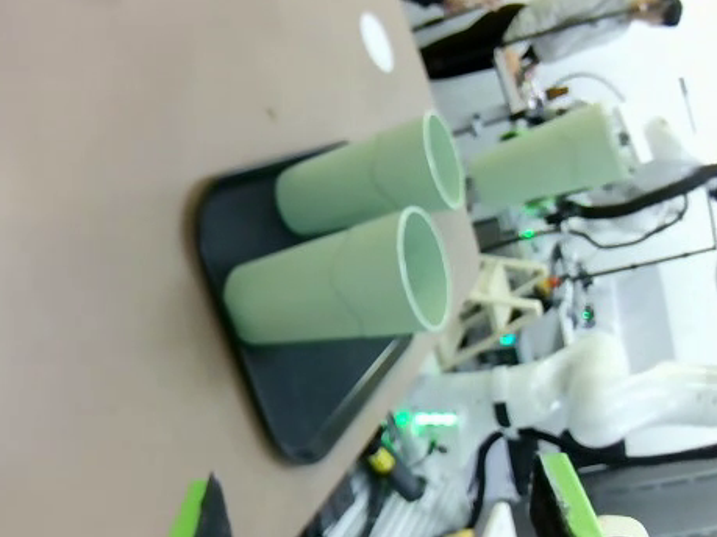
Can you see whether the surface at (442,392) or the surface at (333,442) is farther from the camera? the surface at (442,392)
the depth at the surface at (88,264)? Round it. 13in
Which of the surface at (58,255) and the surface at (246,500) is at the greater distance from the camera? the surface at (246,500)
